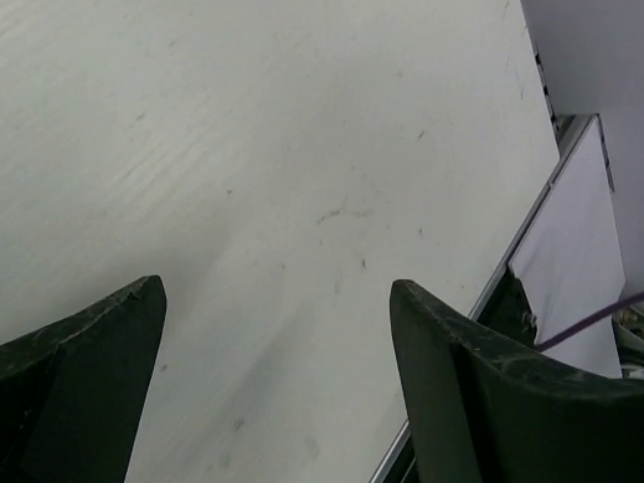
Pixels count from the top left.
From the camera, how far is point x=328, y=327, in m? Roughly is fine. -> Close to 0.24m.
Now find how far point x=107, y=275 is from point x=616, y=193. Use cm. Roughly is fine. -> Roughly 50cm.
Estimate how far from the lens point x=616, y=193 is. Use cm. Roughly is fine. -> 50cm or so.
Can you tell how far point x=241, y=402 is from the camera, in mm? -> 209mm, roughly.
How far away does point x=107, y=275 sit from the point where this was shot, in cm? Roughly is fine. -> About 16cm from the camera.
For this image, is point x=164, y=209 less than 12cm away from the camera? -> No
